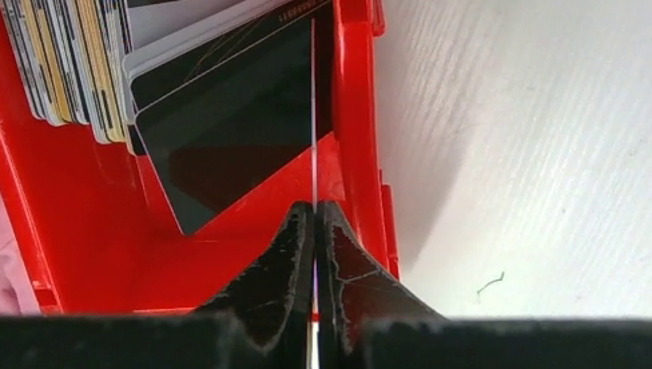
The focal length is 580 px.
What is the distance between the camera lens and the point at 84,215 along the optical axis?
21.0cm

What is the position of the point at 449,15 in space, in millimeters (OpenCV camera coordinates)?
(48, -66, 221)

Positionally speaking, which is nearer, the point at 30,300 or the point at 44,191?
the point at 44,191

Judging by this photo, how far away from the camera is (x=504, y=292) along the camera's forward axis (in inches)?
11.09

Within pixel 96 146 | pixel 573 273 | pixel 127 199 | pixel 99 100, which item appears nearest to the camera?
pixel 99 100

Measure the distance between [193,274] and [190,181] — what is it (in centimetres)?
8.0

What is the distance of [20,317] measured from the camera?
3.5cm

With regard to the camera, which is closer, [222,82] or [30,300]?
[222,82]

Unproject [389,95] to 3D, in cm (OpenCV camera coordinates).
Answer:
(2.6, -3.7, 23.8)

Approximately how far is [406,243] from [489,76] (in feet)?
0.283

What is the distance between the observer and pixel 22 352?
33 millimetres

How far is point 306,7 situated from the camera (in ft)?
0.603

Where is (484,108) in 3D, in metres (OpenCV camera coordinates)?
(0.066, -0.032, 0.239)

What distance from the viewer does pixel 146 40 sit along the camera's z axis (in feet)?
0.530

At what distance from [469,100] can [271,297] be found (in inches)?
6.84

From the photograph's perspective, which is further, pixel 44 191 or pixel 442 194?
pixel 442 194

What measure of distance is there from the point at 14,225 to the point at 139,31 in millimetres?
77

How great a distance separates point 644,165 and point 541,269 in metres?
0.065

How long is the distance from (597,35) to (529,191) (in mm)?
72

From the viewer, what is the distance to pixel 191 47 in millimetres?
169

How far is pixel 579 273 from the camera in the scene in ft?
0.900

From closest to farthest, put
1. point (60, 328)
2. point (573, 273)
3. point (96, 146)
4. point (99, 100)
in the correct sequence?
point (60, 328) → point (99, 100) → point (96, 146) → point (573, 273)

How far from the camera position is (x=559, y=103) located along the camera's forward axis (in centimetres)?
23.6
